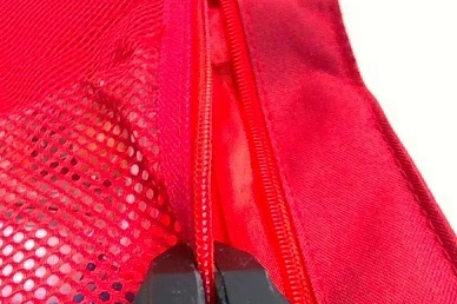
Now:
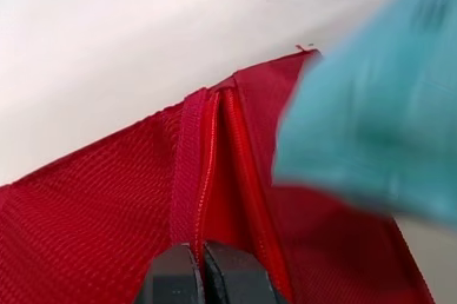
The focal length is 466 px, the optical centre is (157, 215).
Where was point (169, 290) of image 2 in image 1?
on the gripper
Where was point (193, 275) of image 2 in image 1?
on the gripper
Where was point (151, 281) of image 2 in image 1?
on the gripper
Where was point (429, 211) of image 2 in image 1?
out of view
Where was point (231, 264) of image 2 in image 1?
on the gripper
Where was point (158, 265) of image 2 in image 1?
on the gripper
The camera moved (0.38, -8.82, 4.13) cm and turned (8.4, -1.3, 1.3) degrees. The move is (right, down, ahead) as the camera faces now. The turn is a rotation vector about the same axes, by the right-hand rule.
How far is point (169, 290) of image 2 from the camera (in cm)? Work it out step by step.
Match in image 1: it moves with the camera, so can't triangulate
Depth ≈ 7.2 cm
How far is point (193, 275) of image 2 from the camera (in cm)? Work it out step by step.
Match in image 1: it moves with the camera, so can't triangulate
Depth ≈ 7.6 cm
